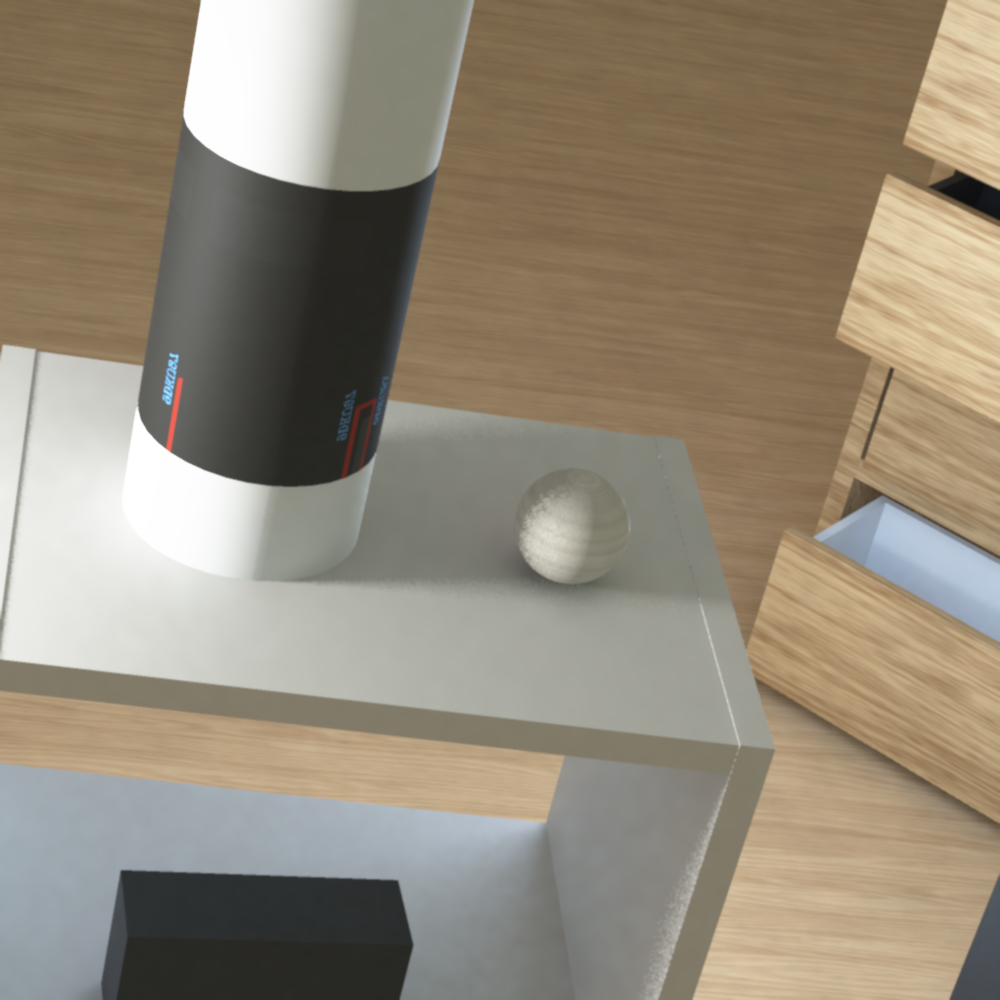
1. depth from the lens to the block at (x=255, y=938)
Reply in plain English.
The depth is 0.98 m.
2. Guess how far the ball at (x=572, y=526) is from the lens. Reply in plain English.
Depth: 0.93 m.
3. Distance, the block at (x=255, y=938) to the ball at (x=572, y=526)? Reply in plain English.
I'd say 0.20 m.
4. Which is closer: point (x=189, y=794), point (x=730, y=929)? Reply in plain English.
Point (x=189, y=794) is nearer.
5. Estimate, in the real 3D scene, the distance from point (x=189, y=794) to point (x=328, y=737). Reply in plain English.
Approximately 0.78 m.
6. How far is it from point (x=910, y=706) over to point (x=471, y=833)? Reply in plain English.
Roughly 0.89 m.
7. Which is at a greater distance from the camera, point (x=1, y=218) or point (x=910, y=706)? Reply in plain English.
Point (x=1, y=218) is more distant.
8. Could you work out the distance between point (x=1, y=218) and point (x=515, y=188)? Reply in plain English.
roughly 0.60 m
